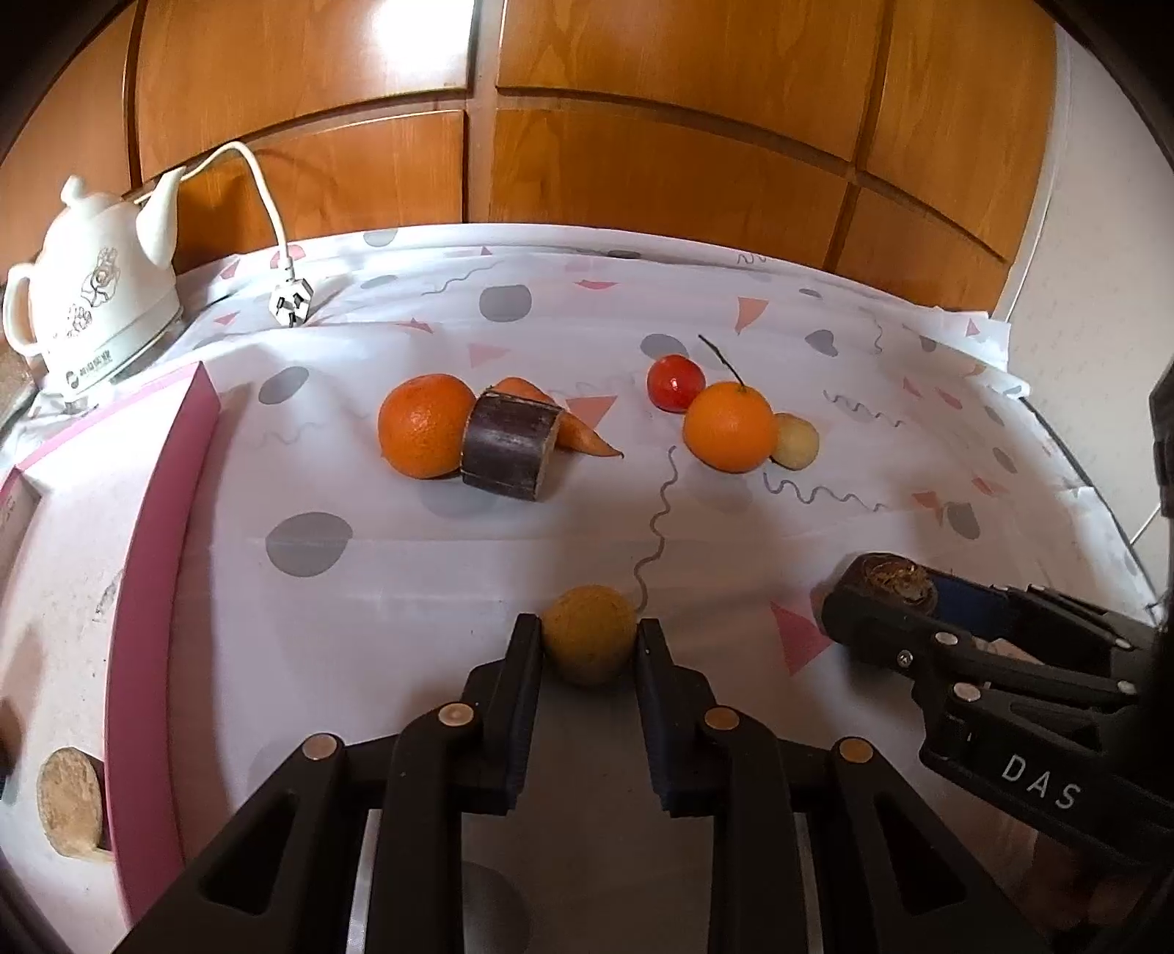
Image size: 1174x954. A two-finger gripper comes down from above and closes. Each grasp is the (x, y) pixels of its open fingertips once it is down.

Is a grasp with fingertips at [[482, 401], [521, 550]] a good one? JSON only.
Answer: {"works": true}

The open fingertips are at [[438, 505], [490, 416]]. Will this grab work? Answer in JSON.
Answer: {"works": true}

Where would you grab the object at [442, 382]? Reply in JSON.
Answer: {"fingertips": [[362, 448], [573, 493]]}

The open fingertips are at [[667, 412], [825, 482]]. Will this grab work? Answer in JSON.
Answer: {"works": true}

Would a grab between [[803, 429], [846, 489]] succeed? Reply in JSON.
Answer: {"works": false, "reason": "slips"}

